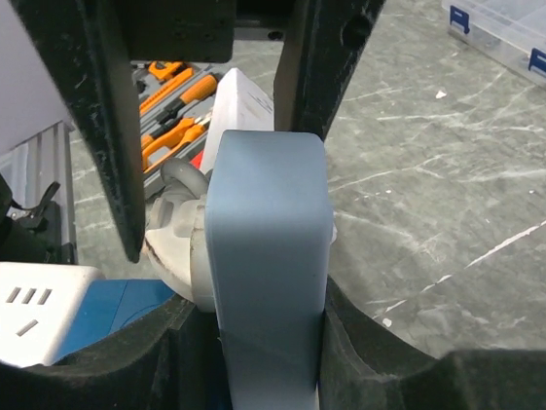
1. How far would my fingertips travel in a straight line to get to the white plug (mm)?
Roughly 99mm.
